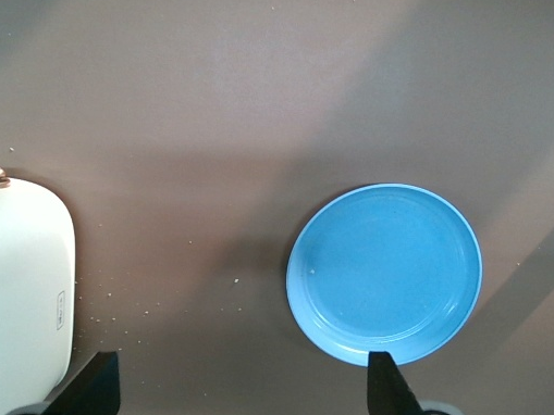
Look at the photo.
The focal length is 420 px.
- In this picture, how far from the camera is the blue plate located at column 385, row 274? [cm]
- Around 45.0 cm.
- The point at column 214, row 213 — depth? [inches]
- Around 17.0 in.
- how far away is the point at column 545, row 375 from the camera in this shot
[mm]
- Around 493 mm.
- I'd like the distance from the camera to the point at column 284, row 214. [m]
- Around 0.435 m.
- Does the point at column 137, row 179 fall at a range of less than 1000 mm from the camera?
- Yes.
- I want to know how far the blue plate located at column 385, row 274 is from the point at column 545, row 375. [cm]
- Around 23.7 cm.
